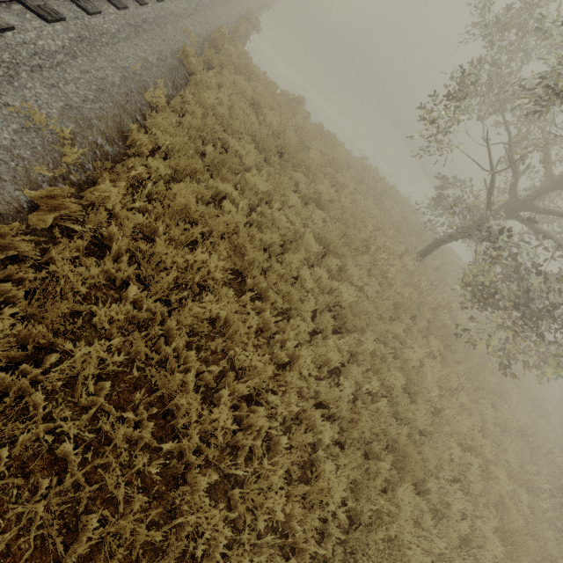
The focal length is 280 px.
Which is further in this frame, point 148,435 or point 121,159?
point 121,159

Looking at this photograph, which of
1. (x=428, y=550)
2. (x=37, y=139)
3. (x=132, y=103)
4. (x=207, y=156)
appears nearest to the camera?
(x=37, y=139)

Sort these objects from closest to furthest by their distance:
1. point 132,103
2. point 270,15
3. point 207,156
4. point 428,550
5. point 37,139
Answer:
point 37,139, point 428,550, point 132,103, point 207,156, point 270,15

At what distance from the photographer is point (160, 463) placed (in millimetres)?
3193

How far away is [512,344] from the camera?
7645 mm

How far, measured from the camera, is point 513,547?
5.71 metres

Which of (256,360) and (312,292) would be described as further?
(312,292)

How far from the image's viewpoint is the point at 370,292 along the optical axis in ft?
26.8

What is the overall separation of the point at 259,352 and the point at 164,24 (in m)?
10.2

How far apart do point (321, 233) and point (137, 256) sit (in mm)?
4831

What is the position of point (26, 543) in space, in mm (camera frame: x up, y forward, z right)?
(-2177, 2342, -2119)

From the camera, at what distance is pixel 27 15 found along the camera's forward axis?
4684 millimetres

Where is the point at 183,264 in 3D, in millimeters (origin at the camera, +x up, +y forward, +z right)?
(271, 4441, -1548)

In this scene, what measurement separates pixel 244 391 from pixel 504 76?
42.5 feet

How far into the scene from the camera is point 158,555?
2791mm

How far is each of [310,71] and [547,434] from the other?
3218 centimetres

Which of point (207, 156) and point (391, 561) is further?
point (207, 156)

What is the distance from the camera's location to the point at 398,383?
20.5ft

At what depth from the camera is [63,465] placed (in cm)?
271

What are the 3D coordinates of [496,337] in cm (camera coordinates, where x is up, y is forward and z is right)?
(-273, 1373, 1049)

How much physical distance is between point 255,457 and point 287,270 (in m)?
3.57

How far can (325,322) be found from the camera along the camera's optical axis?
5809 mm
